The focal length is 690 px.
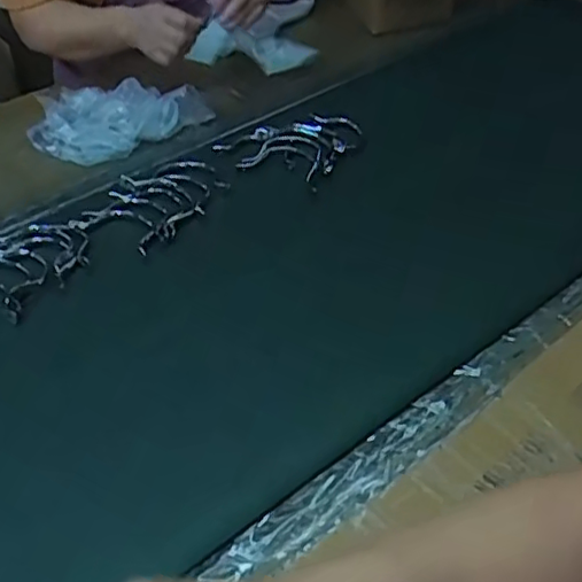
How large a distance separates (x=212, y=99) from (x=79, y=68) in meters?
0.364

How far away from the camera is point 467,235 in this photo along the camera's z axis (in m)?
1.060

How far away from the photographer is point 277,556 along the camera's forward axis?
0.523m

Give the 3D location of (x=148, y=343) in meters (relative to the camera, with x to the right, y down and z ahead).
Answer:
(-0.144, 0.053, 0.699)

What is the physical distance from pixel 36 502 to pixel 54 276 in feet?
0.802

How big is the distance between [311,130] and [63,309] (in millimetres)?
413

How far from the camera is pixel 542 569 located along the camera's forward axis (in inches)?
15.02

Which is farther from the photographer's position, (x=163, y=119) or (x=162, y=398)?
(x=163, y=119)

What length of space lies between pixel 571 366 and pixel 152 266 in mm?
442

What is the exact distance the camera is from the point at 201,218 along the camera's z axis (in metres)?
0.828

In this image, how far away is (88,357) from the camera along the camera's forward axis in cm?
66.4

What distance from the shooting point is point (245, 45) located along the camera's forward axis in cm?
103.8

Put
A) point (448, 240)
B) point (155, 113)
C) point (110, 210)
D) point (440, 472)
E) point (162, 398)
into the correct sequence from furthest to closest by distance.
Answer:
1. point (448, 240)
2. point (155, 113)
3. point (110, 210)
4. point (162, 398)
5. point (440, 472)

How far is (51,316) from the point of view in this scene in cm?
70.8

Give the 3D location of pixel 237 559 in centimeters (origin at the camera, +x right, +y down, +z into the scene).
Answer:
(-4.1, 20.1, 52.1)

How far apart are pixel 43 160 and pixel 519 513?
77.7 cm

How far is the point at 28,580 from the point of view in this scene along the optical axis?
0.600 metres

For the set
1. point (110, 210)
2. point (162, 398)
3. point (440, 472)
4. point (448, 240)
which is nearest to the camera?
point (440, 472)

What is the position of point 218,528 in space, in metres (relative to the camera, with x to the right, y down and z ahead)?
(-0.060, 0.199, 0.579)

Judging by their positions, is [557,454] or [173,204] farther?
[173,204]

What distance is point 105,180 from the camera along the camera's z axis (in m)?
0.866

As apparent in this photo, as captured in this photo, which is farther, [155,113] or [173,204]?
[155,113]

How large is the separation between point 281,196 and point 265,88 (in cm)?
25.3
